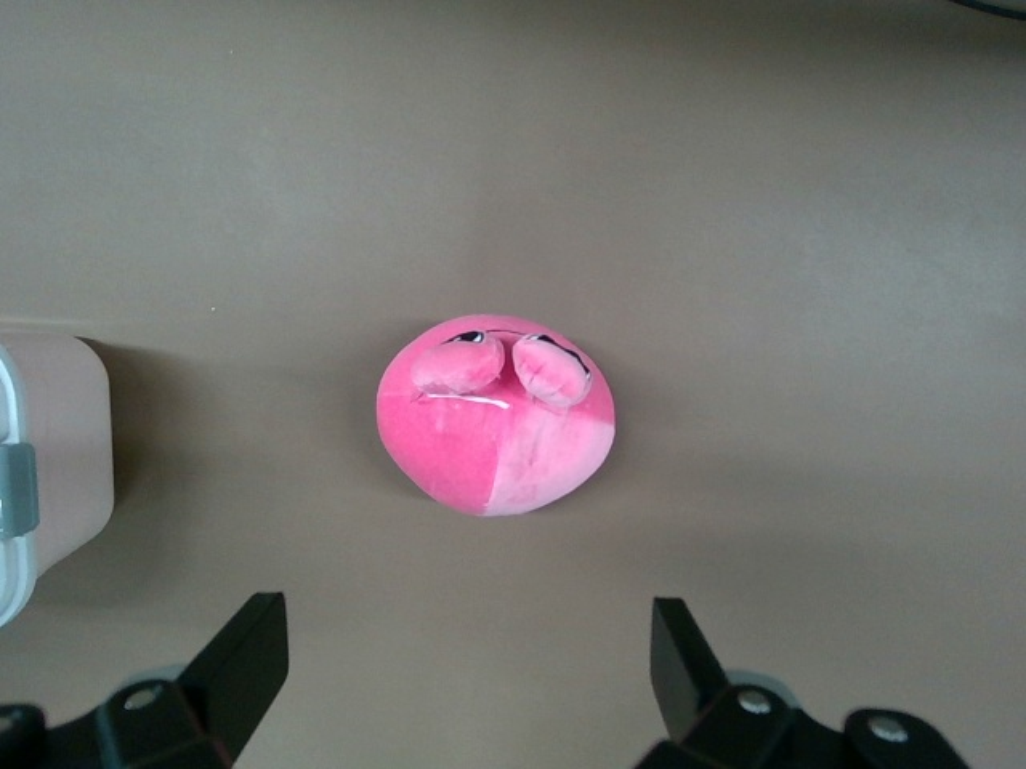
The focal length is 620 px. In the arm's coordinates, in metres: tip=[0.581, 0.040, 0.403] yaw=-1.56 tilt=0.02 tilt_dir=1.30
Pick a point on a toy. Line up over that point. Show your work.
Toy: pixel (492, 409)
Spot straight below the gripper: (505, 432)
Error right in the image: about -0.009 m
Error up in the image: about 0.016 m
Image right, in the arm's axes = (cos(yaw), sin(yaw)) = (cos(-1.56), sin(-1.56)) = (0.011, -1.000)
Image up, in the arm's axes = (-sin(yaw), cos(yaw)) = (1.000, 0.011)
Move = error right * image right + error up * image up = -0.009 * (0.011, -1.000) + 0.016 * (1.000, 0.011) = (0.016, 0.009) m
New position = tip + move = (0.581, 0.040) + (0.016, 0.009) = (0.597, 0.049) m
Distance to move = sqrt(0.016^2 + 0.009^2) = 0.018 m
Lined up to begin with (within 0.02 m)? 0.018 < 0.02, so yes
